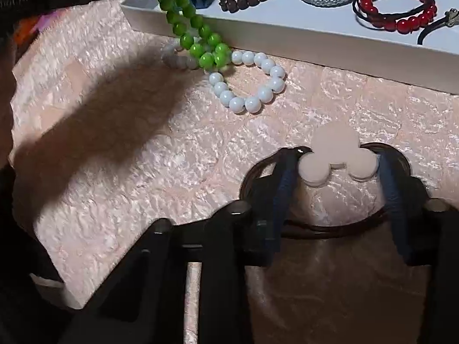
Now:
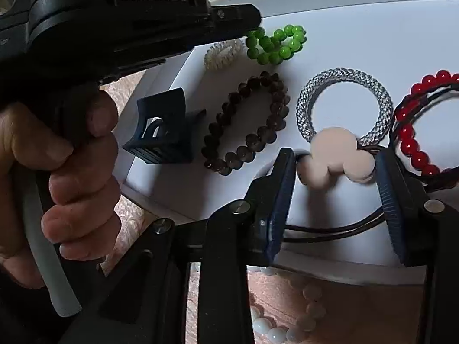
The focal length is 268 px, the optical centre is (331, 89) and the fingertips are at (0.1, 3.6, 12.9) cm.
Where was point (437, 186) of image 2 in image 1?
[378, 25]
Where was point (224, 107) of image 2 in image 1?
out of view
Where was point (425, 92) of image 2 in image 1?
out of view
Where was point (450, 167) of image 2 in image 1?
[389, 13]
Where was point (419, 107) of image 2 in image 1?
out of view
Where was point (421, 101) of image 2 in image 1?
out of view
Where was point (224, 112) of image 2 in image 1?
out of view
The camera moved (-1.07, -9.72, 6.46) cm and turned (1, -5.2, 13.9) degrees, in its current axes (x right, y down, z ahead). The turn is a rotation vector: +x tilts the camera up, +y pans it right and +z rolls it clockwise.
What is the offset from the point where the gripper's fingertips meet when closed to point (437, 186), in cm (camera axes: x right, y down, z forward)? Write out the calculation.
Match in image 1: (378, 25)
Lens distortion: too large to triangulate
Estimated depth: about 11.3 cm
Right of the camera: about 5.0 cm
Down from the camera: about 4.6 cm
From the fingertips = (right, down, depth) - fingertips = (5.0, 4.6, 11.3) - (0.1, 3.6, 12.9) = (4.9, 1.0, -1.6) cm
Would the fingertips close on that exact spot? maybe
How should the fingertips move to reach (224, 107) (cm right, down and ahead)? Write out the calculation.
Match in image 1: out of view, so can't triangulate
Estimated depth: about 18.2 cm
Right of the camera: about -7.7 cm
Down from the camera: about 1.3 cm
From the fingertips = (right, down, depth) - fingertips = (-7.7, 1.3, 18.2) - (0.1, 3.6, 12.9) = (-7.8, -2.3, 5.3) cm
Would the fingertips close on that exact spot? no
